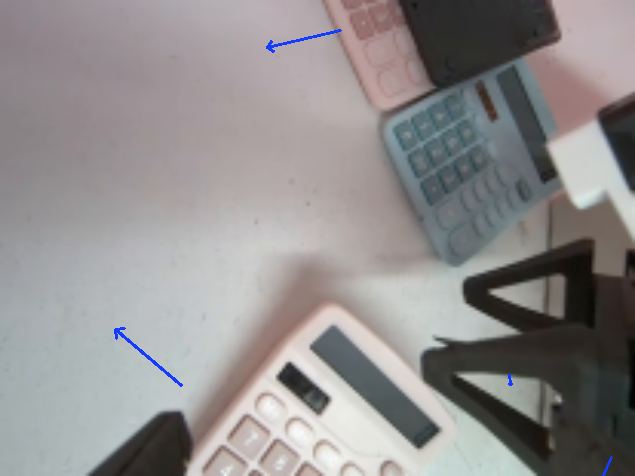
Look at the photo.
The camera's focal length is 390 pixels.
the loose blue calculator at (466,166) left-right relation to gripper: Right.
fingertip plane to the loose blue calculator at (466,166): 0.230 m.
